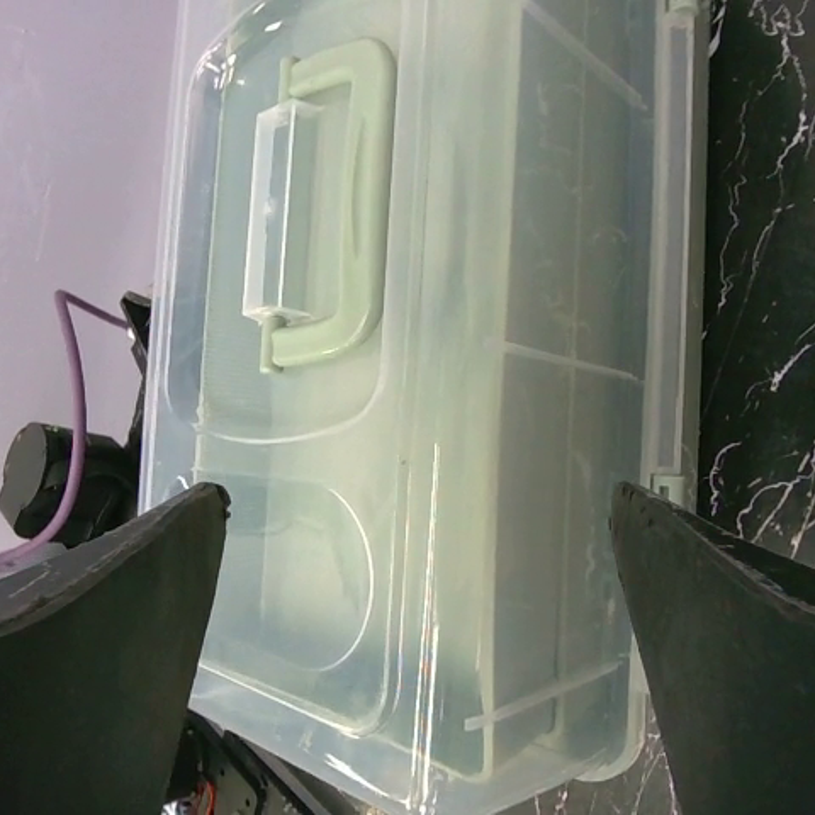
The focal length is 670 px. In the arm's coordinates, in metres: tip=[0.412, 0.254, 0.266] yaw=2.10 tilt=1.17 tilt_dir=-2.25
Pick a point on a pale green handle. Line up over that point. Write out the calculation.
Pale green handle: pixel (362, 63)
Spot straight below the gripper: (738, 514)
Offset right in the image ≈ -0.051 m
Offset up in the image ≈ 0.153 m
Image right, in the arm's axes = (cos(yaw), sin(yaw)) = (cos(2.10), sin(2.10)) = (-0.505, 0.863)
Image up, in the arm's axes = (-sin(yaw), cos(yaw)) = (-0.863, -0.505)
Move = offset right × image right + offset up × image up = -0.051 × (-0.505, 0.863) + 0.153 × (-0.863, -0.505) = (-0.106, -0.121) m
Goal = tip + move = (0.412, 0.254) + (-0.106, -0.121) = (0.306, 0.133) m
Length of the move = √((-0.106)² + (-0.121)²) = 0.161 m
Lined up to begin with (within 0.02 m)? 0.161 ≥ 0.02, so no
